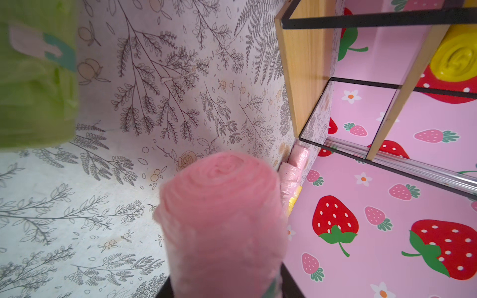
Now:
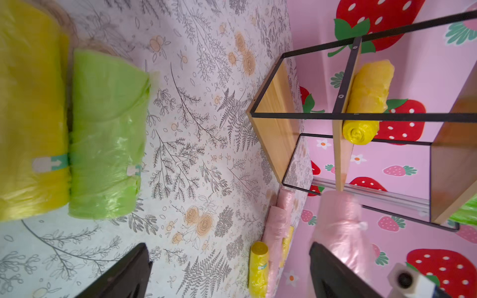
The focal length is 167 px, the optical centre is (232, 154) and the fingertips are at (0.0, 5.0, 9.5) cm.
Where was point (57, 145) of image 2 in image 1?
out of view
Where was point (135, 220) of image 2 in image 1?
[94, 162]
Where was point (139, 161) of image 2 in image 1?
[59, 32]
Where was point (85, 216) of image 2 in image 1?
out of view
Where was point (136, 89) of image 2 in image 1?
out of view
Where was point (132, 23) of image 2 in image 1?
out of view
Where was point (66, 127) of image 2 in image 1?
out of view
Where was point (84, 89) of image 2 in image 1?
out of view
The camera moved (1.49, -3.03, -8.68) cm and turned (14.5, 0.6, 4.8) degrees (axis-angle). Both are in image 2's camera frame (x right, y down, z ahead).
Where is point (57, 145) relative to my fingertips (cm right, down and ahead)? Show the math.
Match in image 1: out of view, so can't triangulate
Depth by eye ≈ 12.2 cm
Right of the camera = (x − centre x) × depth / focal length = (57 − 232) × 12.2 / 167 = -12.8 cm
Down from the camera = (y − centre y) × depth / focal length = (145 − 154) × 12.2 / 167 = -0.7 cm
From the fingertips = (right, down, depth) − fingertips = (-12.8, -0.7, 12.2) − (0.0, 5.0, 9.5) = (-12.8, -5.7, 2.7) cm
Between the fingers? no
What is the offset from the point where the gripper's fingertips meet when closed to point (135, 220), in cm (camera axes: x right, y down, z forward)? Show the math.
Match in image 1: (94, 162)
Lens distortion: small
Corrected for the turn = (94, 162) rotated by (-14.5, -0.6, -4.8) degrees = (86, 219)
Disparity in x = 86 − 135 = -49 px
Pixels from centre = 86 − 232 = -146 px
Depth = (focal length × move right − pixels from centre × move ahead) / disparity = (167 × 1.49 − (-146) × (-8.68)) / (-49) = (248.83 − 1267.28) / (-49) = -1018.45 / (-49) = 20.8 cm
Right of the camera ≈ -12.1 cm
Down from the camera ≈ 7.6 cm
From the fingertips = (right, down, depth) − fingertips = (-12.1, 7.6, 20.8) − (0.0, 5.0, 9.5) = (-12.1, 2.6, 11.3) cm
Between the fingers? no
